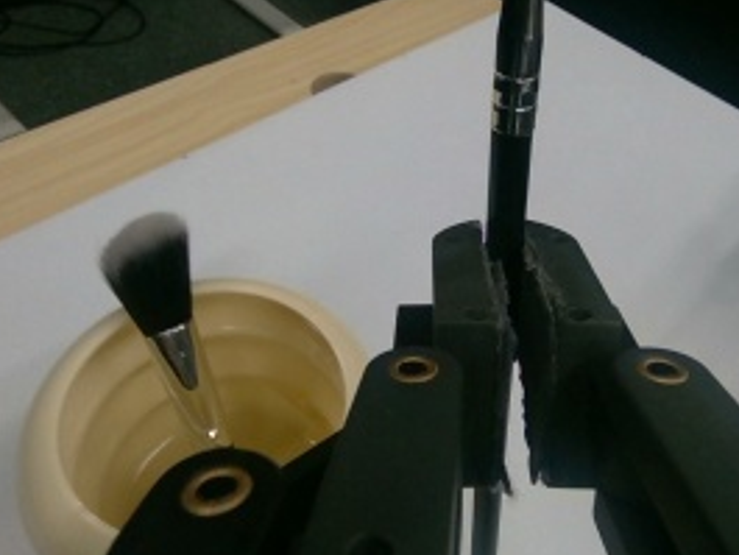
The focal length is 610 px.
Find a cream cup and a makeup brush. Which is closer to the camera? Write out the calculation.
Cream cup: at (107, 436), depth ≈ 21.6 cm
Makeup brush: at (143, 255), depth ≈ 17.6 cm
Comparison: 17.6 < 21.6
Closer: makeup brush
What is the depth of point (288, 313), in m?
0.21
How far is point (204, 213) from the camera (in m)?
0.35
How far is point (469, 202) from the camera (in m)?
0.40
